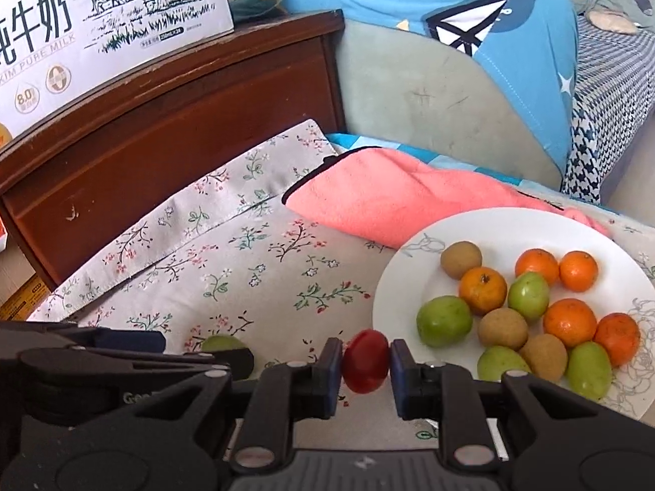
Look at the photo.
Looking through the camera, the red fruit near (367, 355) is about 0.129 meters away.
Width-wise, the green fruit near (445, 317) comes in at 0.033 meters.
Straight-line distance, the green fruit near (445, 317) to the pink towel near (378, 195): 0.154 meters.
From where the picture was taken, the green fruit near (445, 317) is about 0.211 meters away.
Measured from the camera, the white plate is 0.260 meters away.
